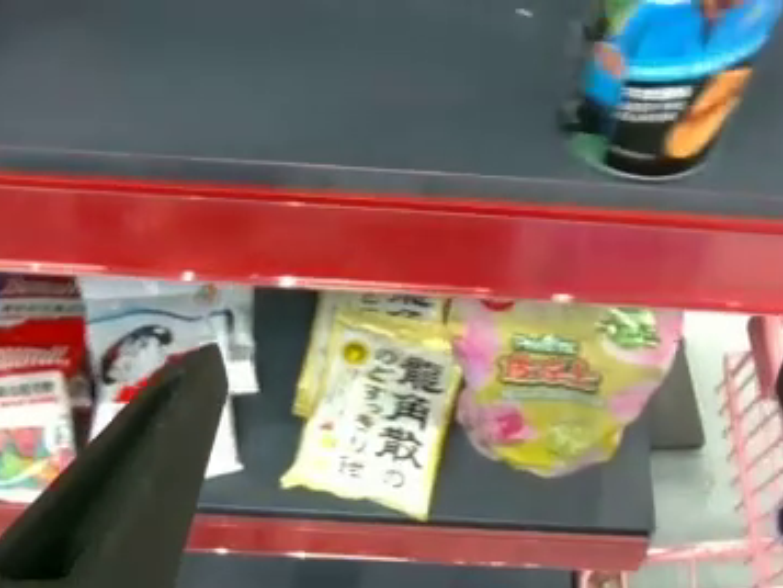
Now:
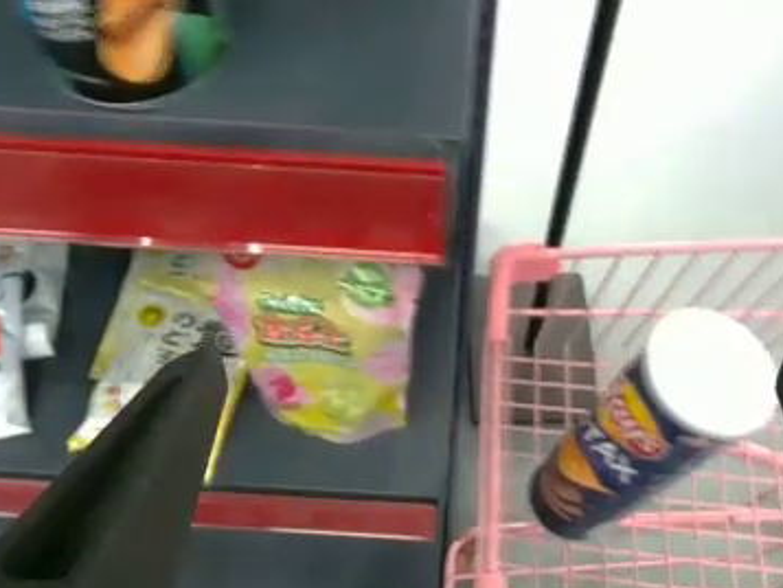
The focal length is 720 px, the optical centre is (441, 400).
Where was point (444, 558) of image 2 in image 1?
[574, 587]
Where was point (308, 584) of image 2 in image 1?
out of view
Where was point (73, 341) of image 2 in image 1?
[273, 377]
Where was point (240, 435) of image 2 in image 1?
[448, 470]
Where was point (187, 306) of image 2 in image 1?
[387, 343]
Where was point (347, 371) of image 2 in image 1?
[585, 409]
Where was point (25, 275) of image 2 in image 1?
[226, 313]
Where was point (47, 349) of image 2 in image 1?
[252, 386]
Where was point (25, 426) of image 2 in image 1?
[236, 463]
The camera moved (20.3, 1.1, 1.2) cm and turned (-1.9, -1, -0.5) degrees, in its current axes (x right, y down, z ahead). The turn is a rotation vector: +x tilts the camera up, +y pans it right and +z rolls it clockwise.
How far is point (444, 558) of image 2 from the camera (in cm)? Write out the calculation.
Same point in image 1: (574, 587)
Lens distortion: small
With the camera's turn undone = (574, 587) rotated by (1.9, 1, 0.5) degrees = (584, 563)
Shift in x = 584 - 444 = 140 px
Pixels from centre = 584 - 441 = 143 px
Depth = (focal length · move right - pixels from centre · move ahead) / shift = (720 · 20.3 - 143 · 1.2) / 140 = (14616 - 171.6) / 140 = 14444.4 / 140 = 103.2 cm
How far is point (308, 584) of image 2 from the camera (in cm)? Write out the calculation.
Same point in image 1: out of view, so can't triangulate
Depth by eye ≈ 100.0 cm
